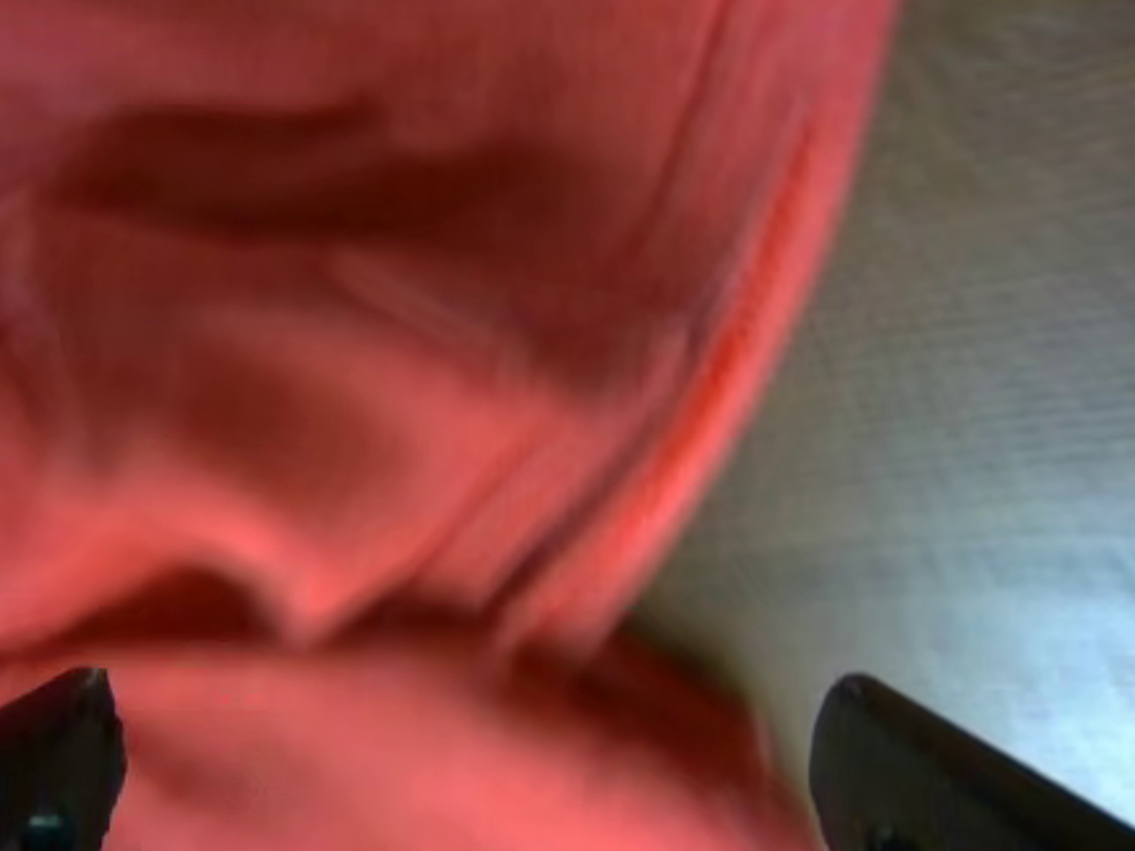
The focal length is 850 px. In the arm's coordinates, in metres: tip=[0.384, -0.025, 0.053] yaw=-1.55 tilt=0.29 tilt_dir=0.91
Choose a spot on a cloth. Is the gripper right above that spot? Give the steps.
Cloth: at (228, 267)
Going straight down, the gripper lands at: (542, 526)
Gap right in the image ~ -0.057 m
Gap up in the image ~ 0.043 m
Image right, in the arm's axes = (cos(yaw), sin(yaw)) = (cos(-1.55), sin(-1.55)) = (0.021, -1.000)
Image up, in the arm's axes = (-sin(yaw), cos(yaw)) = (1.000, 0.021)
Move = gap right * image right + gap up * image up = -0.057 * (0.021, -1.000) + 0.043 * (1.000, 0.021) = (0.042, 0.058) m
New position = tip + move = (0.384, -0.025) + (0.042, 0.058) = (0.426, 0.033) m
Distance to move = sqrt(0.042**2 + 0.058**2) = 0.072 m
Lined up (within 0.02 m)? 0.072 >= 0.02, so no
